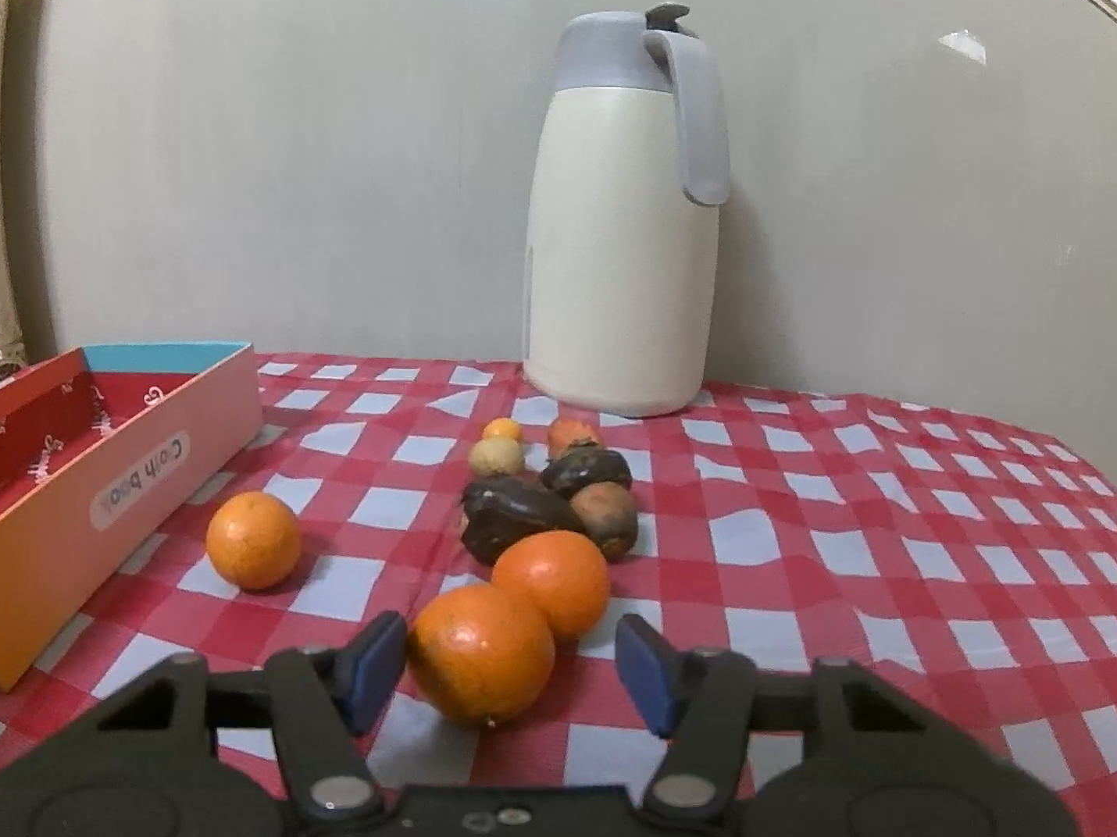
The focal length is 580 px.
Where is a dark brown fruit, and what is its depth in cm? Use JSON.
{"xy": [606, 509], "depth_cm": 23.0}
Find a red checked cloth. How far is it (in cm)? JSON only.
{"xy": [949, 551], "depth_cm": 24.4}
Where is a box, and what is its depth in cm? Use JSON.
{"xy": [51, 534], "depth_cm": 17.4}
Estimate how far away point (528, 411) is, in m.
0.376
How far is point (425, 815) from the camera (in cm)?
5.3
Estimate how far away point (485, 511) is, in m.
0.212
